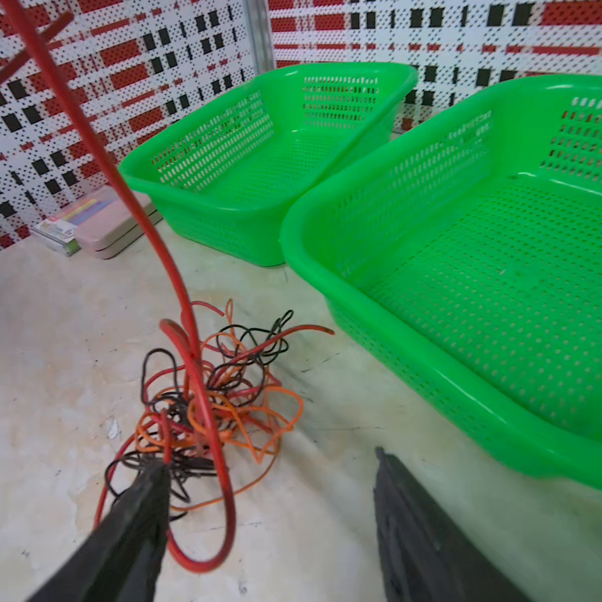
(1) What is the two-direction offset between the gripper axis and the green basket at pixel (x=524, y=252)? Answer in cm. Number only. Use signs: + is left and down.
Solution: -24.5, 2.2
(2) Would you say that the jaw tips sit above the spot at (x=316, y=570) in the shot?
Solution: yes
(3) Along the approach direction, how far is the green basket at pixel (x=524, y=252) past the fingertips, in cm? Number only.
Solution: 24.9
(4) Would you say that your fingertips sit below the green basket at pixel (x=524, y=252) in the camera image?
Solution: yes
